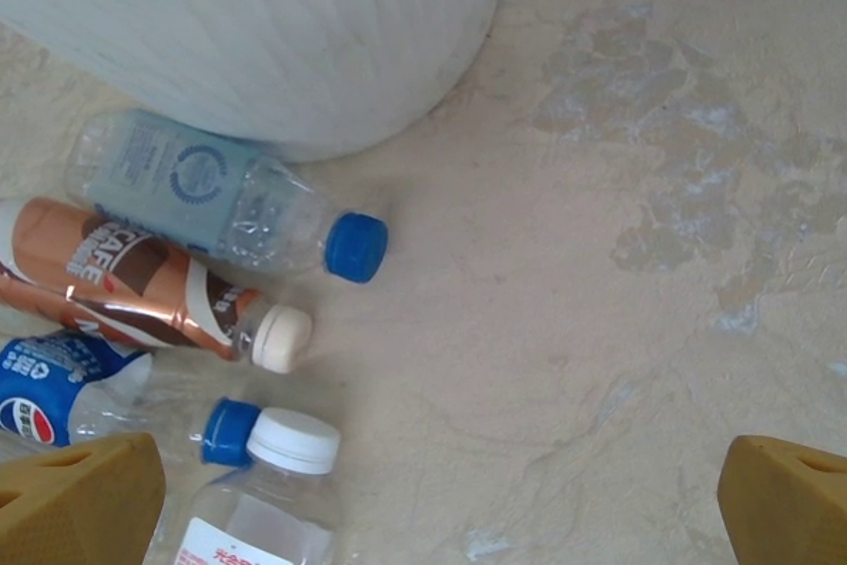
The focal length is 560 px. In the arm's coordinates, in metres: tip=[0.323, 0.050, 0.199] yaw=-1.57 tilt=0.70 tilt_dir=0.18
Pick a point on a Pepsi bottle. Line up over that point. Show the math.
Pepsi bottle: pixel (56, 399)
Where the gripper would land: (499, 410)
Offset right in the image ≈ -0.187 m
Offset up in the image ≈ 0.005 m
Image right, in the arm's axes = (cos(yaw), sin(yaw)) = (cos(-1.57), sin(-1.57)) = (0.001, -1.000)
Image up, in the arm's axes = (-sin(yaw), cos(yaw)) = (1.000, 0.001)
Move = offset right * image right + offset up * image up = -0.187 * (0.001, -1.000) + 0.005 * (1.000, 0.001) = (0.005, 0.187) m
New position = tip + move = (0.323, 0.050) + (0.005, 0.187) = (0.328, 0.237) m
Length of the move = sqrt(0.005^2 + 0.187^2) = 0.187 m
Lined up before the move (within 0.02 m)? 0.187 >= 0.02, so no
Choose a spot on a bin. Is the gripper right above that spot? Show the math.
Bin: pixel (269, 22)
Where the gripper would land: (499, 410)
Offset right in the image ≈ -0.065 m
Offset up in the image ≈ 0.126 m
Image right, in the arm's axes = (cos(yaw), sin(yaw)) = (cos(-1.57), sin(-1.57)) = (0.001, -1.000)
Image up, in the arm's axes = (-sin(yaw), cos(yaw)) = (1.000, 0.001)
Move = offset right * image right + offset up * image up = -0.065 * (0.001, -1.000) + 0.126 * (1.000, 0.001) = (0.126, 0.065) m
New position = tip + move = (0.323, 0.050) + (0.126, 0.065) = (0.449, 0.115) m
Length of the move = sqrt(0.126^2 + 0.065^2) = 0.142 m
Lined up (within 0.02 m)? 0.142 >= 0.02, so no
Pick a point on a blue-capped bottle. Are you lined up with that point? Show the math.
Blue-capped bottle: pixel (212, 199)
Where the gripper would land: (499, 410)
Offset right in the image ≈ -0.127 m
Offset up in the image ≈ 0.095 m
Image right, in the arm's axes = (cos(yaw), sin(yaw)) = (cos(-1.57), sin(-1.57)) = (0.001, -1.000)
Image up, in the arm's axes = (-sin(yaw), cos(yaw)) = (1.000, 0.001)
Move = offset right * image right + offset up * image up = -0.127 * (0.001, -1.000) + 0.095 * (1.000, 0.001) = (0.095, 0.127) m
New position = tip + move = (0.323, 0.050) + (0.095, 0.127) = (0.418, 0.177) m
Length of the move = sqrt(0.095^2 + 0.127^2) = 0.159 m
Lined up (within 0.02 m)? 0.159 >= 0.02, so no
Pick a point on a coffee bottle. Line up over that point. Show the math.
Coffee bottle: pixel (113, 278)
Where the gripper would land: (499, 410)
Offset right in the image ≈ -0.174 m
Offset up in the image ≈ 0.059 m
Image right, in the arm's axes = (cos(yaw), sin(yaw)) = (cos(-1.57), sin(-1.57)) = (0.001, -1.000)
Image up, in the arm's axes = (-sin(yaw), cos(yaw)) = (1.000, 0.001)
Move = offset right * image right + offset up * image up = -0.174 * (0.001, -1.000) + 0.059 * (1.000, 0.001) = (0.059, 0.174) m
New position = tip + move = (0.323, 0.050) + (0.059, 0.174) = (0.382, 0.224) m
Length of the move = sqrt(0.059^2 + 0.174^2) = 0.184 m
Lined up before the move (within 0.02 m)? 0.184 >= 0.02, so no
